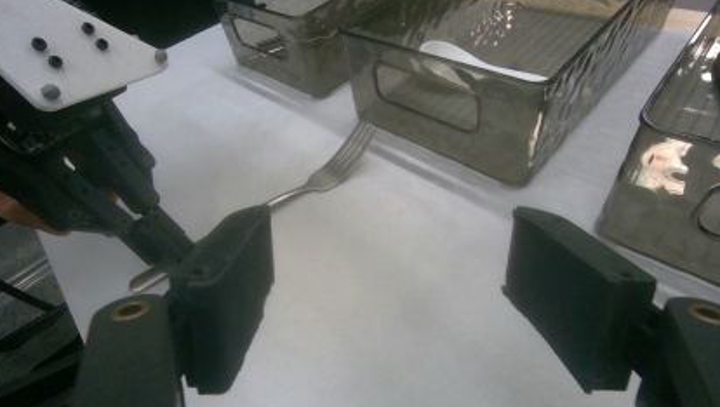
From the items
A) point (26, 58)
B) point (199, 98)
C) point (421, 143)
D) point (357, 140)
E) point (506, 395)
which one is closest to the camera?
point (26, 58)

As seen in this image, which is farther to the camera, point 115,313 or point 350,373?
point 350,373

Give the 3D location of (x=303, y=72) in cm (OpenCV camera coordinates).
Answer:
(-5.0, -11.7, 33.7)

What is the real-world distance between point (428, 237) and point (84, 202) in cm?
18.6

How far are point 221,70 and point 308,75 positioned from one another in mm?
143

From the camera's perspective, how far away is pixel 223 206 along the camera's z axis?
0.274 meters

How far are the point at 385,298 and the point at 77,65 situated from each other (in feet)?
0.577

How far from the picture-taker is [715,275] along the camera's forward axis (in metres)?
0.179

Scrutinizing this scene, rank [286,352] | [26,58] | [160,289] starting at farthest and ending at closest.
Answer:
1. [160,289]
2. [286,352]
3. [26,58]

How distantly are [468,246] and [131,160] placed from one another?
0.198 metres

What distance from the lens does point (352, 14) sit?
328 millimetres

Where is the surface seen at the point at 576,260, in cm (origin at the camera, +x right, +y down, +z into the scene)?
(4.3, 1.1, 7.6)

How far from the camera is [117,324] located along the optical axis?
60 mm

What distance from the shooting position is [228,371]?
0.233ft

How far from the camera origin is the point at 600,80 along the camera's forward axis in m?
0.261

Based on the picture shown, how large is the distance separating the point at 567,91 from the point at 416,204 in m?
0.109

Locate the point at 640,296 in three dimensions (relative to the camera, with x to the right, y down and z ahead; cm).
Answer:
(5.0, 1.7, 6.7)

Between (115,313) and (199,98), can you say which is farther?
(199,98)

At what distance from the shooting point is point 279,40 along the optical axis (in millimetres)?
332

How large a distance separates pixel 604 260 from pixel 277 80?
14.38 inches

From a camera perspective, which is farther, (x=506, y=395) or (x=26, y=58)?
(x=506, y=395)

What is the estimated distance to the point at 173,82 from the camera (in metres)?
0.417

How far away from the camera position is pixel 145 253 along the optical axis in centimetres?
21.3
